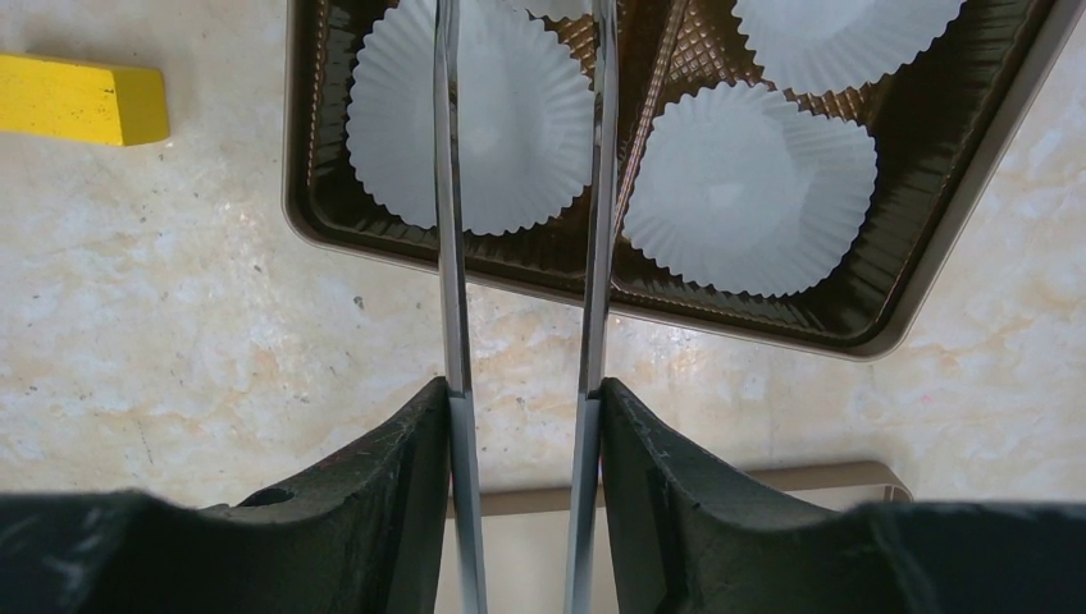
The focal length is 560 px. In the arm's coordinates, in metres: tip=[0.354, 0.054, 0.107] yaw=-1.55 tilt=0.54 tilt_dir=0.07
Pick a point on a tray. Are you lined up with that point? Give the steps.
Tray: pixel (940, 111)
Where the gripper would land: (538, 289)
Error right in the picture ≈ 0.127 m
Error up in the picture ≈ 0.072 m
Picture right, in the arm's axes = (cos(yaw), sin(yaw)) = (cos(-1.55), sin(-1.55)) = (0.021, -1.000)
Picture up, in the arm's axes = (-sin(yaw), cos(yaw)) = (1.000, 0.021)
Move = error right × picture right + error up × picture up = 0.127 × (0.021, -1.000) + 0.072 × (1.000, 0.021) = (0.075, -0.125) m
Goal = tip + move = (0.354, 0.054) + (0.075, -0.125) = (0.429, -0.071) m
Length of the move = √(0.075² + (-0.125)²) = 0.146 m
Lined up (within 0.02 m)? 0.146 ≥ 0.02, so no
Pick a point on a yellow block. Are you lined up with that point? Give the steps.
Yellow block: pixel (77, 101)
Where the gripper would land: (538, 289)
Error right in the picture ≈ -0.155 m
Error up in the picture ≈ 0.072 m
Picture right, in the arm's axes = (cos(yaw), sin(yaw)) = (cos(-1.55), sin(-1.55)) = (0.021, -1.000)
Picture up, in the arm's axes = (-sin(yaw), cos(yaw)) = (1.000, 0.021)
Move = error right × picture right + error up × picture up = -0.155 × (0.021, -1.000) + 0.072 × (1.000, 0.021) = (0.069, 0.157) m
Goal = tip + move = (0.354, 0.054) + (0.069, 0.157) = (0.423, 0.211) m
Length of the move = √(0.069² + 0.157²) = 0.171 m
Lined up (within 0.02 m)? 0.171 ≥ 0.02, so no
